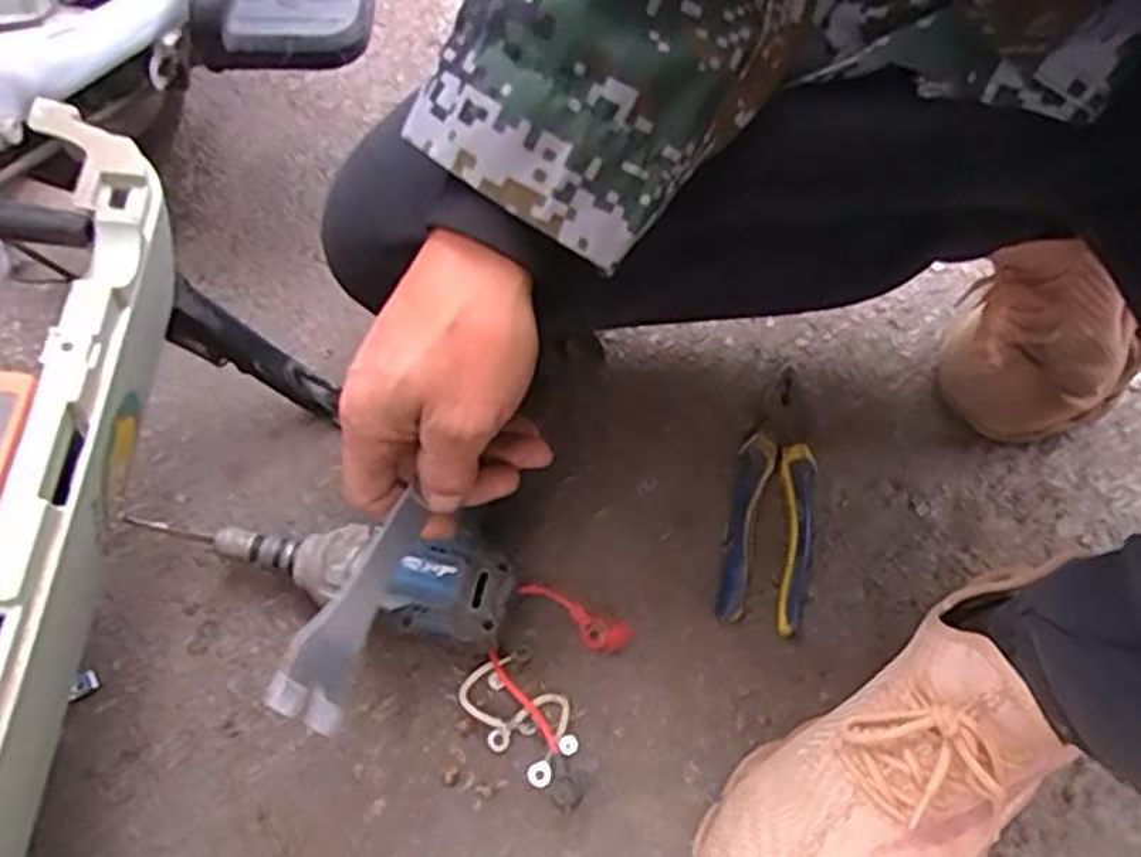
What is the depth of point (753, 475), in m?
0.562
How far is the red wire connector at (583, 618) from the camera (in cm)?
52.6
